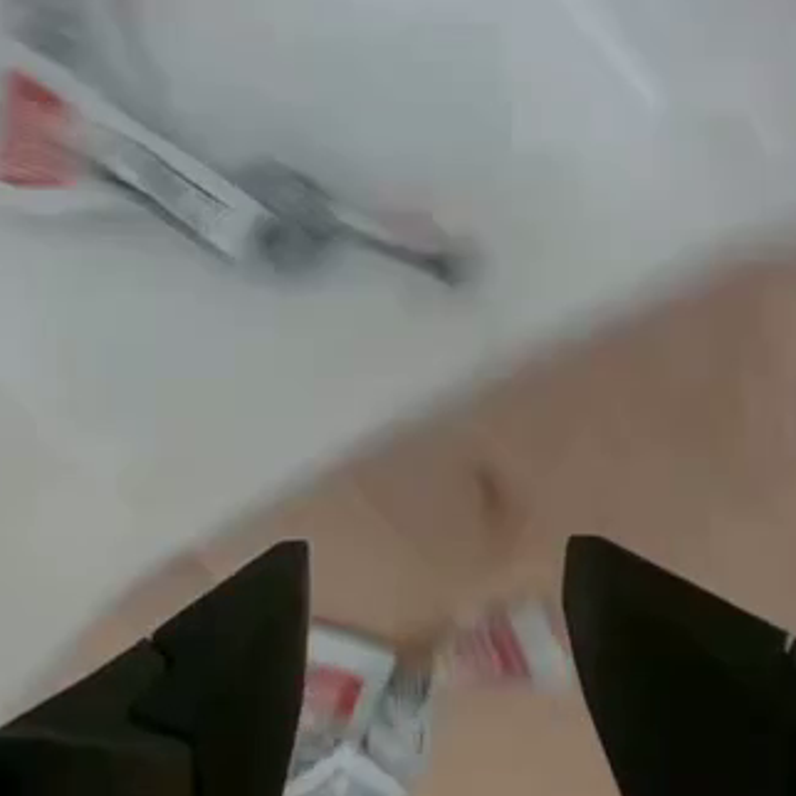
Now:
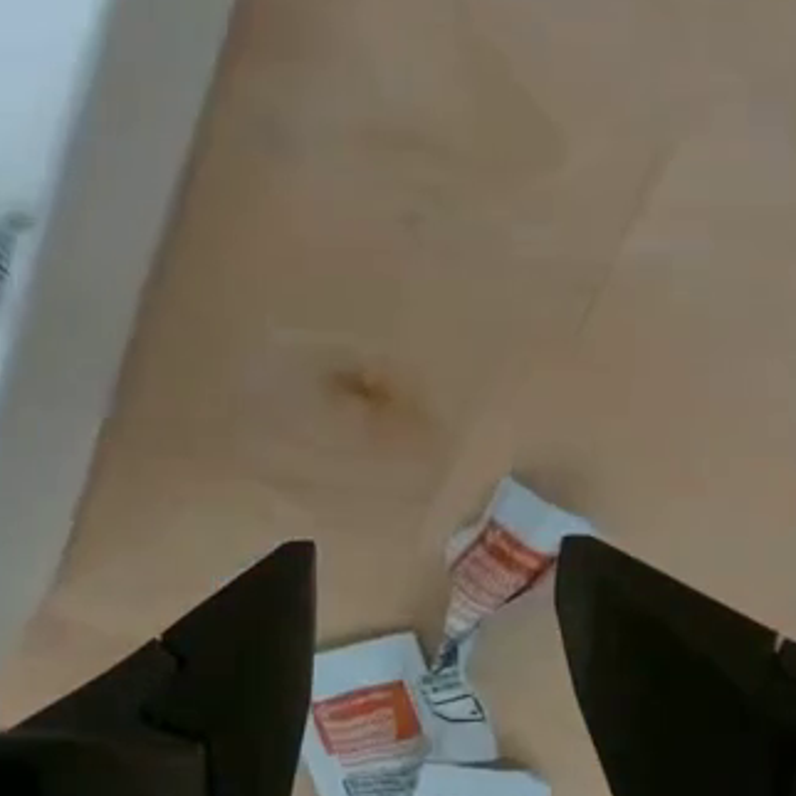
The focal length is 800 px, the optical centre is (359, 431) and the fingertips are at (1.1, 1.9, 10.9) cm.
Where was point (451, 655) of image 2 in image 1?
[424, 692]
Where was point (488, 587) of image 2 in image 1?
[480, 663]
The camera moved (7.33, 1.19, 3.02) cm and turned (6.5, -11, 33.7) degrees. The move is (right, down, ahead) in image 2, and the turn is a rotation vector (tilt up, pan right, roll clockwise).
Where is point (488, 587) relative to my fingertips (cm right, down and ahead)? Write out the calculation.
Match in image 1: (480, 663)
Lens distortion: small
Without the rotation = (480, 663) rotated by (-6.5, 11, -33.7) degrees = (793, 613)
Disparity in x = 793 - 488 = 305 px
Pixels from centre = 793 - 359 = 434 px
Depth = (focal length × move right - pixels from centre × move ahead) / disparity = (800 × 7.33 - 434 × 3.02) / 305 = (5864 - 1310.68) / 305 = 4553.32 / 305 = 14.9 cm
Right of the camera = (x - centre x) × depth / focal length = (488 - 359) × 14.9 / 800 = 2.4 cm
Down from the camera = (y - centre y) × depth / focal length = (587 - 431) × 14.9 / 800 = 2.9 cm
Offset = (right, down, depth) - fingertips = (2.4, 2.9, 14.9) - (1.1, 1.9, 10.9) = (1.3, 1.0, 4.0) cm
Between the fingers? no
